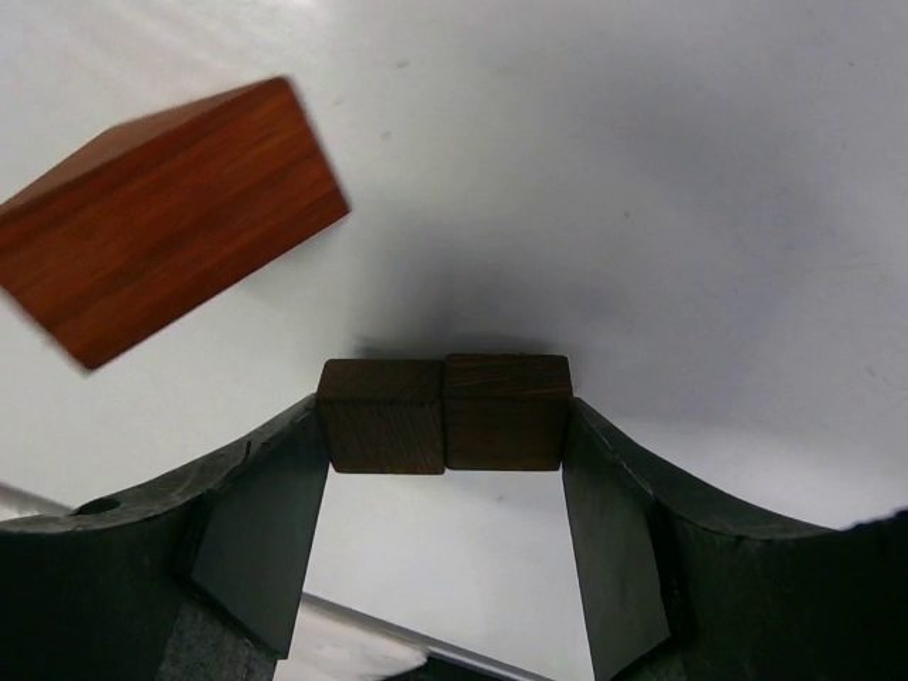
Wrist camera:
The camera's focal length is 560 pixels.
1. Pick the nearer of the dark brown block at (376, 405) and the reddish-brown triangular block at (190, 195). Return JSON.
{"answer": "reddish-brown triangular block"}
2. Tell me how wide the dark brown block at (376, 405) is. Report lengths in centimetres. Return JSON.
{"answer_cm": 2.9}
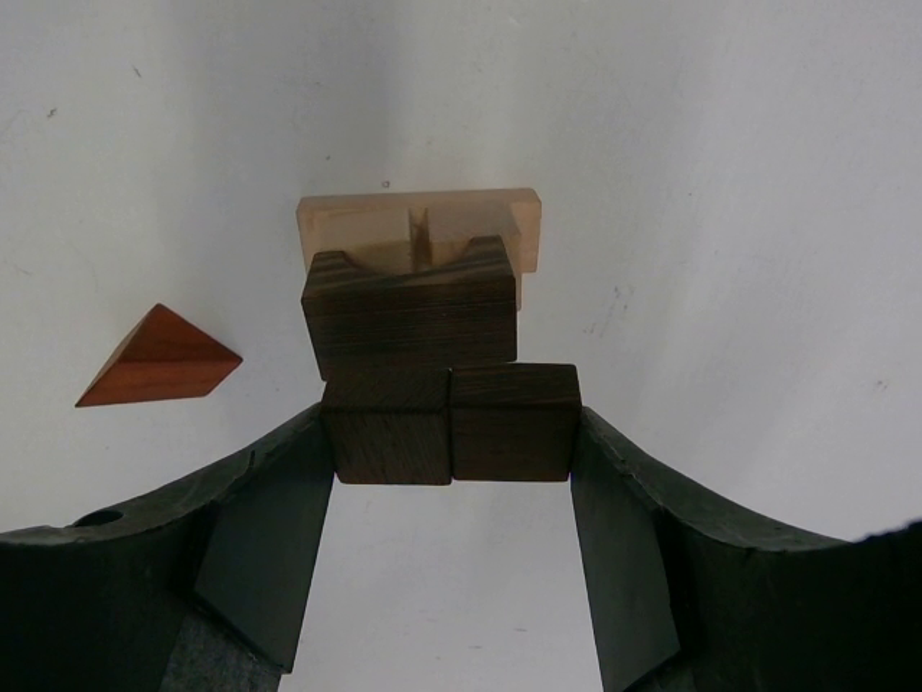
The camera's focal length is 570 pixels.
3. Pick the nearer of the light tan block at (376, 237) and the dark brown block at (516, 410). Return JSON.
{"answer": "dark brown block"}
